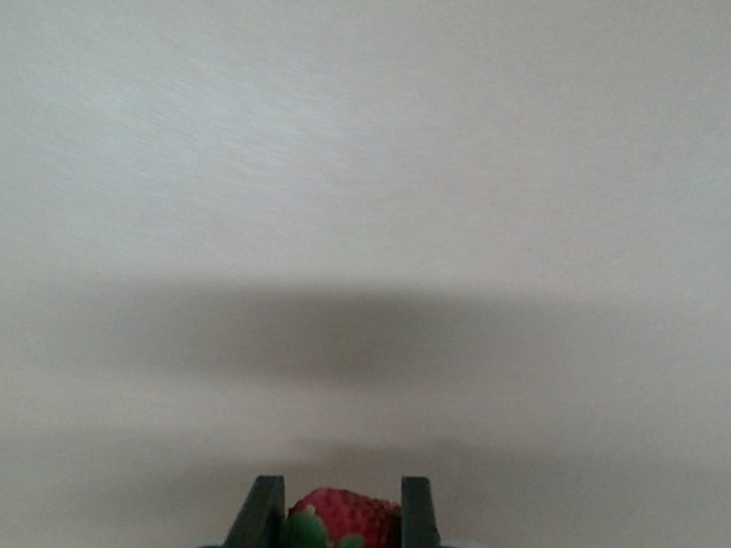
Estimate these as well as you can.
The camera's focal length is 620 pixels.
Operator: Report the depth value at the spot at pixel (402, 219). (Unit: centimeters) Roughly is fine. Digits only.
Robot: 21
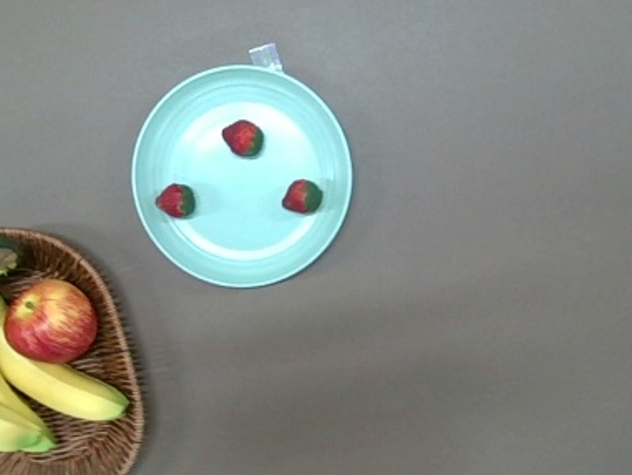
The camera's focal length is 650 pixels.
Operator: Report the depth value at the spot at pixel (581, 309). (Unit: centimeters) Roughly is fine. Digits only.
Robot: 61
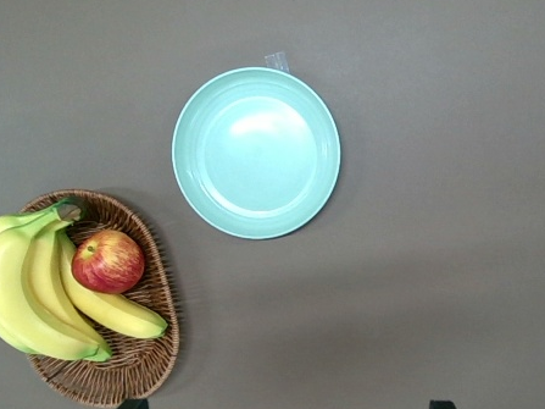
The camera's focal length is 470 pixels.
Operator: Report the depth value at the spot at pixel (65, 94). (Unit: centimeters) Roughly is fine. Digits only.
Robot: 61
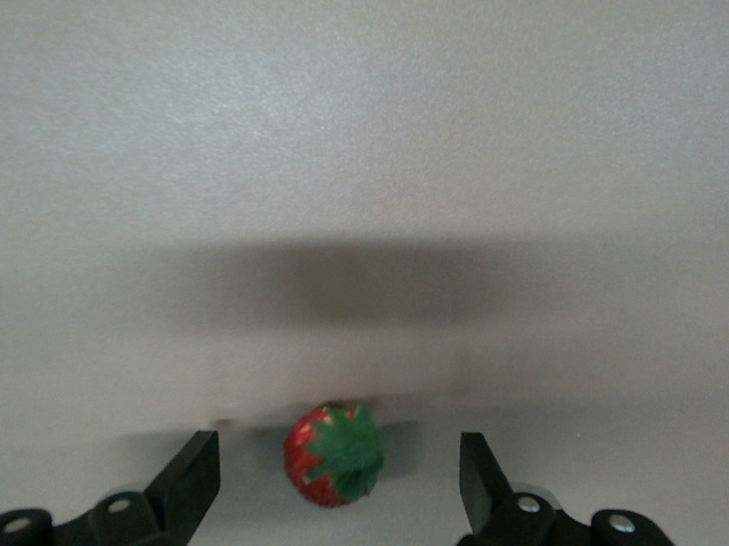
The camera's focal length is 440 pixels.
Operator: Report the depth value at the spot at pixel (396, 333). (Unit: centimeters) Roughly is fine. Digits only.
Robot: 15
